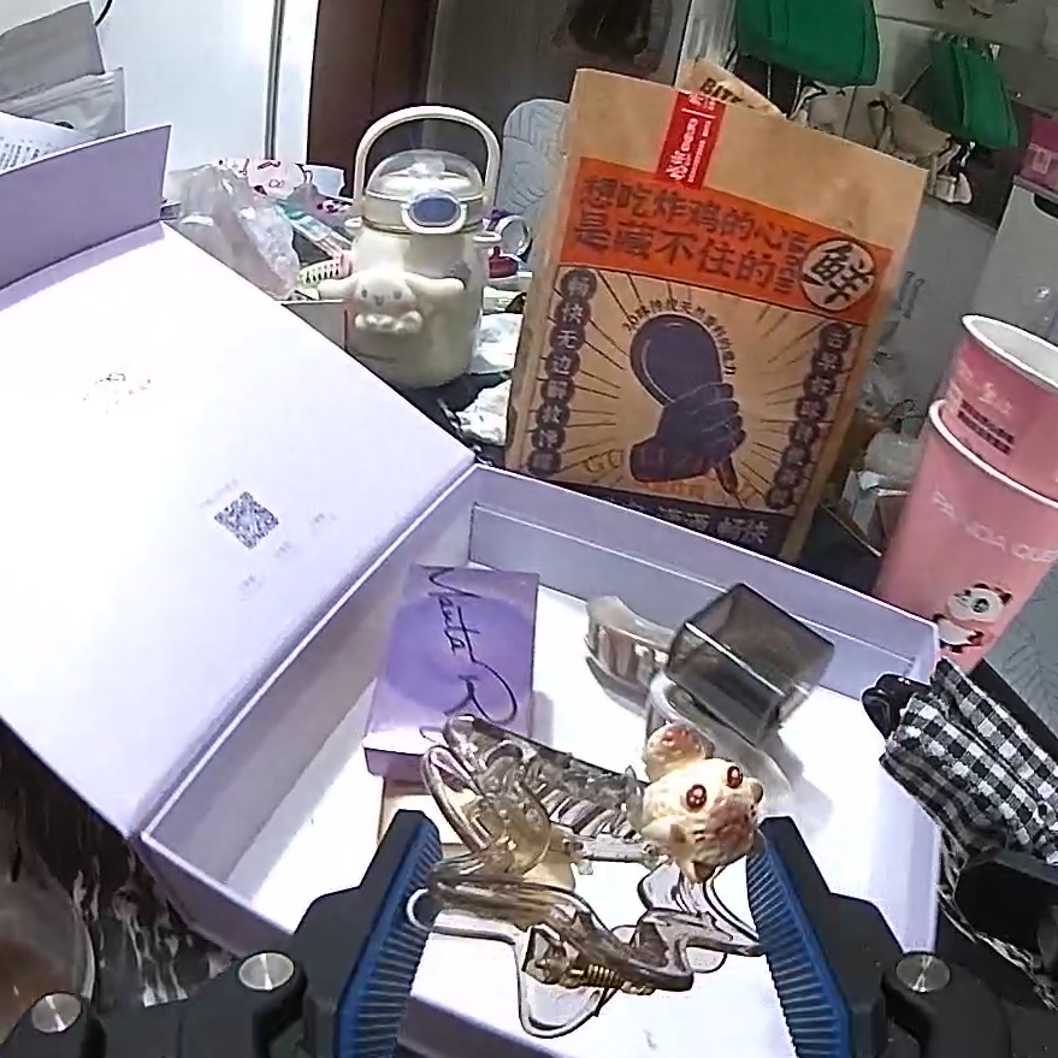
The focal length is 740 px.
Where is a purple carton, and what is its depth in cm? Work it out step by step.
Location: (466, 624)
Opposite edges: (381, 669), (533, 681)
Apparent span = sqrt((533 - 381)^2 + (681 - 669)^2) = 152 px
Real span ≈ 4.9 cm
Depth = focal length * real span / apparent span = 740 * 4.9 / 152 = 23.9 cm
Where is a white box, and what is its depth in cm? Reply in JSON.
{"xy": [18, 385], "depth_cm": 20.5}
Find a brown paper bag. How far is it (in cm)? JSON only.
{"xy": [720, 254], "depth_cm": 26.5}
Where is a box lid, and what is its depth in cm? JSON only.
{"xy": [111, 477], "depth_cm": 21.5}
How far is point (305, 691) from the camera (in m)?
0.24
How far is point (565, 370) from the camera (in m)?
0.30
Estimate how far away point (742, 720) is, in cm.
24.7
